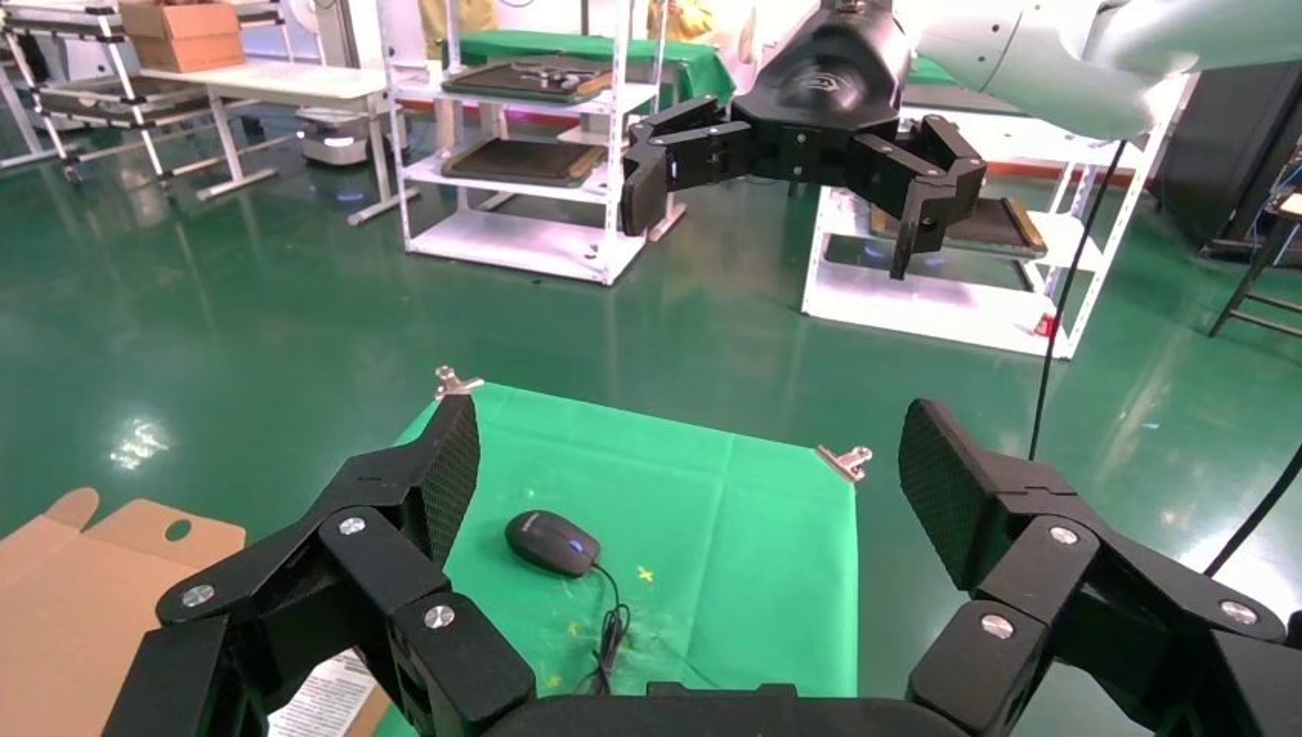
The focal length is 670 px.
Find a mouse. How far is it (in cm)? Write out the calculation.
Location: (548, 541)
Edges: (508, 523), (595, 561)
Span in pixels = √((595 − 508)² + (561 − 523)²) = 95 px
Actual span ≈ 9.9 cm
Depth = focal length × actual span / span in pixels = 670 × 9.9 / 95 = 69.8 cm
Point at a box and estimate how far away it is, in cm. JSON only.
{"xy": [183, 37], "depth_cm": 270.7}
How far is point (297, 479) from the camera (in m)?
1.665
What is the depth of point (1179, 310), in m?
2.526
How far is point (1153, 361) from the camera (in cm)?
221.5
